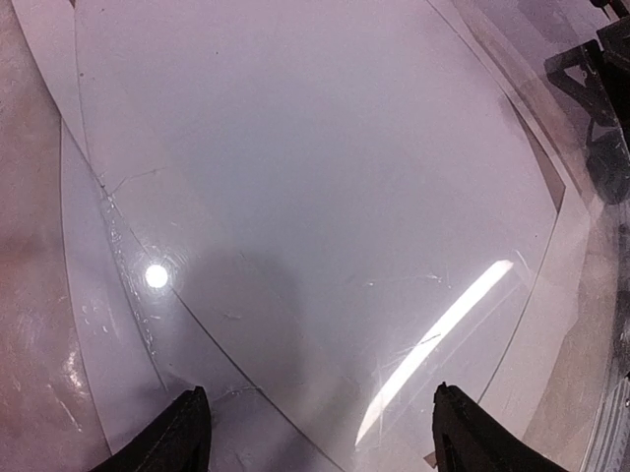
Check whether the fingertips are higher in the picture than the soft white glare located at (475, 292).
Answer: no
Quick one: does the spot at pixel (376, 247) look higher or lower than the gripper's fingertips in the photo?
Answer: higher
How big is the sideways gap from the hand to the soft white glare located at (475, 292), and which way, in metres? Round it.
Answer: right: 0.08 m
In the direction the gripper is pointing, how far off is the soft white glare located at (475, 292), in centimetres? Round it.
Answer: 7 cm
